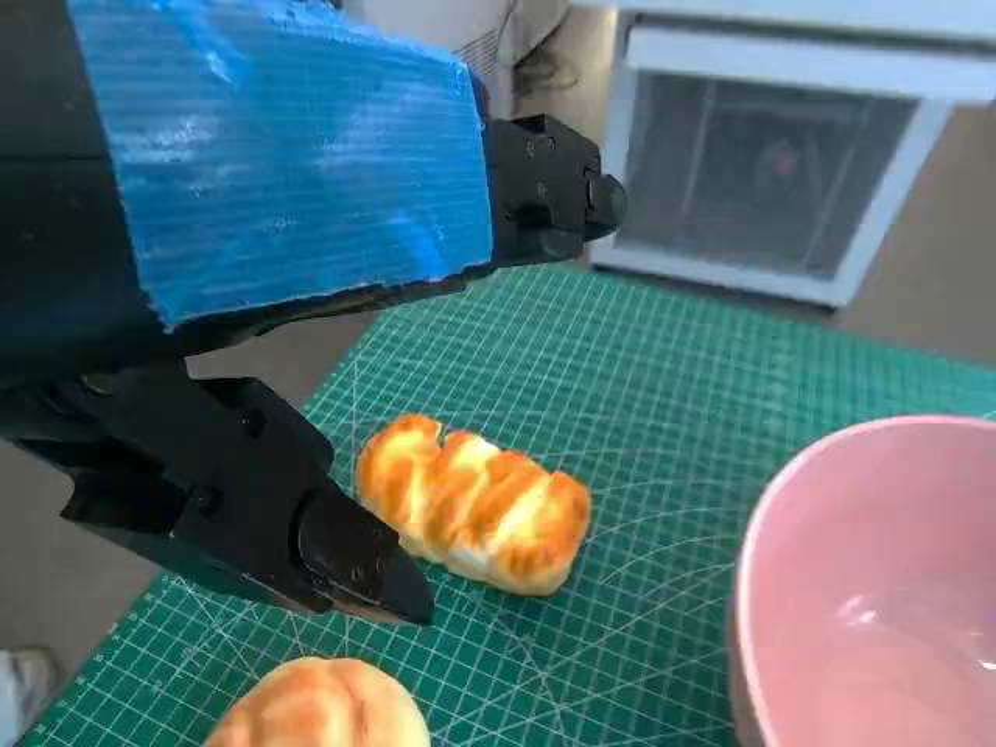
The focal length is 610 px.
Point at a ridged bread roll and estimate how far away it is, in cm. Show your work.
Pixel: (472, 506)
Endpoints: (359, 458), (576, 552)
Apparent size = sqrt((576 - 359)^2 + (552 - 458)^2) = 236 px
Physical size ≈ 10.8 cm
Depth = focal length * physical size / apparent size = 610 * 10.8 / 236 = 27.9 cm
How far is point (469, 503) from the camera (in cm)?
26.7
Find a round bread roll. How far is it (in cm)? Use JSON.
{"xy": [313, 701], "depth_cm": 20.6}
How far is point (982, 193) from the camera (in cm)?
181.2
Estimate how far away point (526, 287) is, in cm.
43.8
